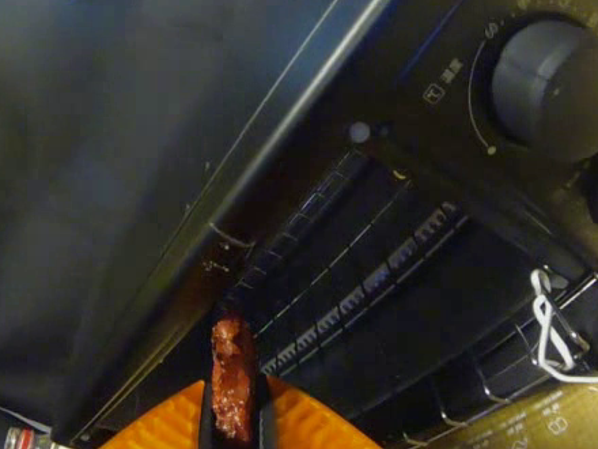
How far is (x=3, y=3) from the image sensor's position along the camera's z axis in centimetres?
32.2

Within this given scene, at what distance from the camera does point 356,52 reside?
0.090 m

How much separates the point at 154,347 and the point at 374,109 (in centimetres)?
11.3

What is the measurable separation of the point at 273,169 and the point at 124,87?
0.375 metres

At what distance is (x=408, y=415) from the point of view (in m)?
0.218

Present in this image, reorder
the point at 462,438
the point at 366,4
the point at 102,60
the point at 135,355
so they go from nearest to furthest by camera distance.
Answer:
the point at 366,4 → the point at 135,355 → the point at 462,438 → the point at 102,60

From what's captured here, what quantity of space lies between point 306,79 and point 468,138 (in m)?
0.044

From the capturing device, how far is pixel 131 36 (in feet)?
1.223

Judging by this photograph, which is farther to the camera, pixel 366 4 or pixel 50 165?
pixel 50 165

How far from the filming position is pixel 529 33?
0.087 meters

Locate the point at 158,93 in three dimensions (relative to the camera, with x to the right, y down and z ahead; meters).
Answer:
(-0.142, -0.153, 0.415)

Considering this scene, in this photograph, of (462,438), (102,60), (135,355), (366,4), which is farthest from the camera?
(102,60)

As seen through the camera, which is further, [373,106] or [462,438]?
[462,438]

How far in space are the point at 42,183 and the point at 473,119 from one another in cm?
51.0

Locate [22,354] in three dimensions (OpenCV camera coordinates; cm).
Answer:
(-48.5, 27.8, 64.3)

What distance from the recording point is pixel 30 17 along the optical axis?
0.339m

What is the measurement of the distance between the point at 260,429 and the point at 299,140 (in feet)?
0.287

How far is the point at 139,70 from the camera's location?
0.397 m

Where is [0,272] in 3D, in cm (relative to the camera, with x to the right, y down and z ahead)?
(-44.2, 9.0, 54.4)

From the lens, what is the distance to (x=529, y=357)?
17.0 centimetres

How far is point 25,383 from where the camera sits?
2.229ft

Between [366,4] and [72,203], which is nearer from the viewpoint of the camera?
[366,4]

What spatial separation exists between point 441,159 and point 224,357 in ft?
0.288
